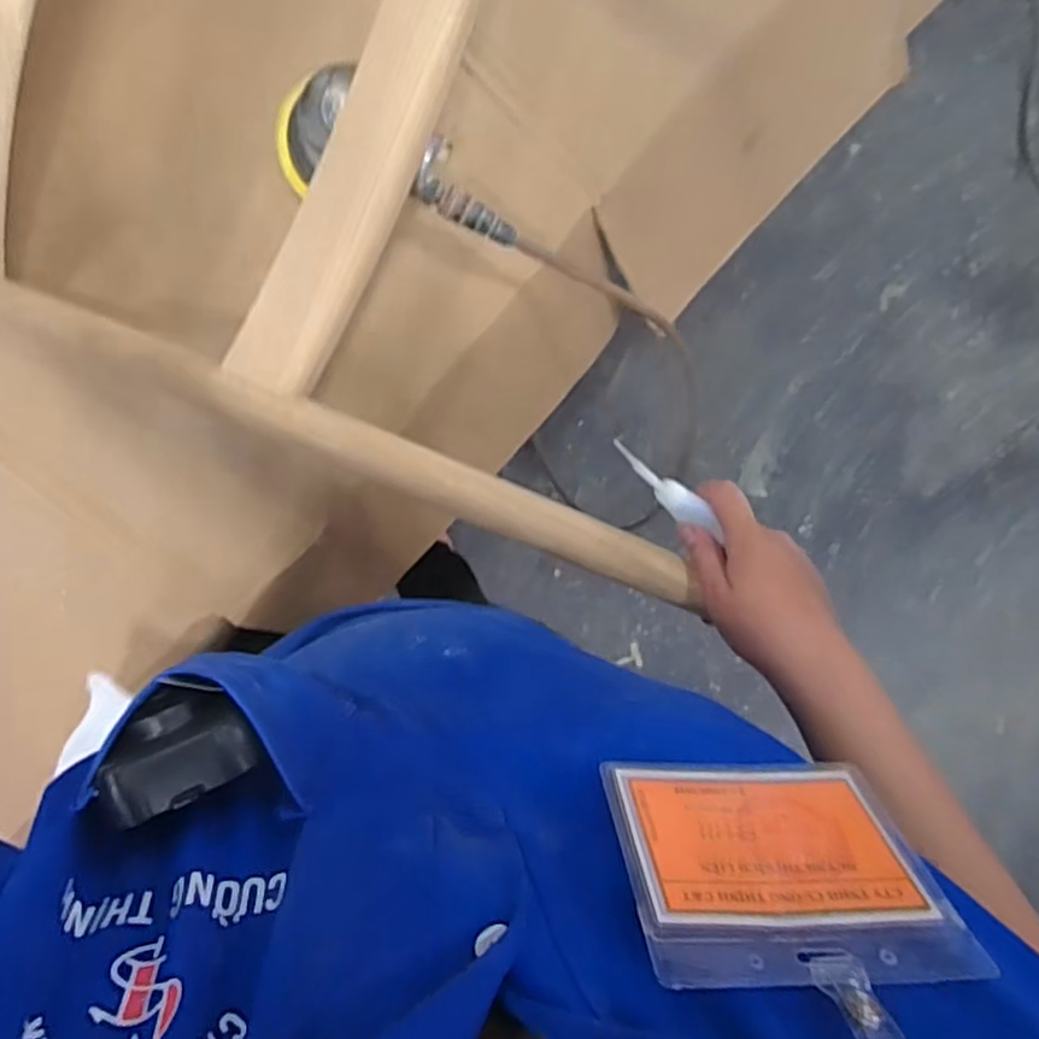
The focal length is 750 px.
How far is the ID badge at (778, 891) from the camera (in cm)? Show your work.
Edges: (650, 959), (992, 959)
Actual size ~ 11.3 cm
Size in pixels = 992 - 650 = 342 px
Distance = focal length * actual size / size in pixels = 750 * 11.3 / 342 = 24.8 cm
